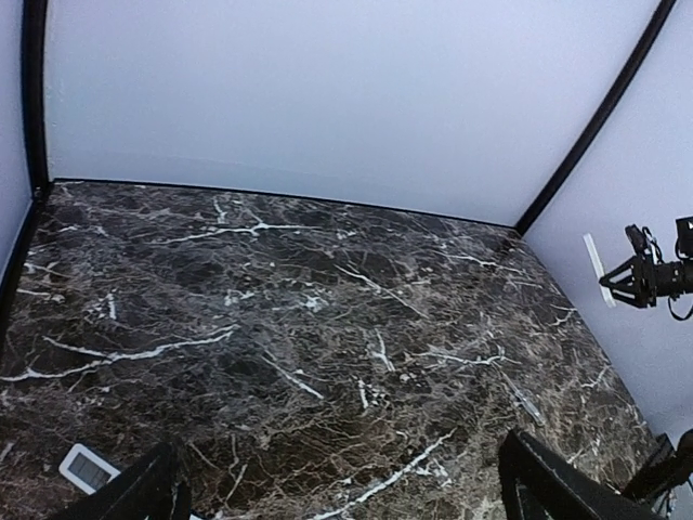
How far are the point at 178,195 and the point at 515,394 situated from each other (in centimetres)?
62.9

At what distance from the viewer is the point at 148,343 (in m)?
0.369

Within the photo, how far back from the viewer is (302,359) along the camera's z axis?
1.432ft

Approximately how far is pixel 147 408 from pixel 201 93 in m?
0.445

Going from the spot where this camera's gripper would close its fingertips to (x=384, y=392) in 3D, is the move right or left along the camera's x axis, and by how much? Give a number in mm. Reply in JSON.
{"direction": "right", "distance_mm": 57}

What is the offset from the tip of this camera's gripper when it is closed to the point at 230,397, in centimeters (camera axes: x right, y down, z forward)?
(-11.7, 9.0, 27.4)

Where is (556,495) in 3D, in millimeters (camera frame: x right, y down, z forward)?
(48, 51, 61)

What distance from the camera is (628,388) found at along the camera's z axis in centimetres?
69.3

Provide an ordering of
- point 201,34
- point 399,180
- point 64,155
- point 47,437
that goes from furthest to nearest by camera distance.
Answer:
point 399,180
point 64,155
point 201,34
point 47,437

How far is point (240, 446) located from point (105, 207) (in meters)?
0.395

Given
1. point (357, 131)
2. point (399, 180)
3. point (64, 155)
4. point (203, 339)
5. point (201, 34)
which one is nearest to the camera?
point (203, 339)

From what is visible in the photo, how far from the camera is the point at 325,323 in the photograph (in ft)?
1.610

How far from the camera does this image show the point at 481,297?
669 mm

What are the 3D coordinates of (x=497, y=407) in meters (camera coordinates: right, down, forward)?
(0.237, 0.217, 0.487)

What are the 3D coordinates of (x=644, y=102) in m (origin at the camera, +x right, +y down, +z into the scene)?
(0.790, -0.408, 0.664)

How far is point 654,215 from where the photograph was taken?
0.670m

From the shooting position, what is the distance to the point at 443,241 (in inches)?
30.23

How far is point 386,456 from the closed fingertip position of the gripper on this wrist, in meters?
0.335

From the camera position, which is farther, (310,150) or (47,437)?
(310,150)

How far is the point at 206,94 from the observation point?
50.8 cm

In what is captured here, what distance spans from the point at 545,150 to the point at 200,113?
2.685 feet

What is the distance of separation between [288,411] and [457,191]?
26.17 inches

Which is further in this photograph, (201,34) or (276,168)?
(276,168)

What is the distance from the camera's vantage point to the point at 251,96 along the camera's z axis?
21.13 inches

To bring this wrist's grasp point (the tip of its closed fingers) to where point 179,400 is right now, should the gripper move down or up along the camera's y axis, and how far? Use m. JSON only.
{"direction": "down", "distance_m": 0.088}

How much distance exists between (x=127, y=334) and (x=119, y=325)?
0.015 metres

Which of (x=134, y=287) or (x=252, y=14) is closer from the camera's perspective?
(x=134, y=287)
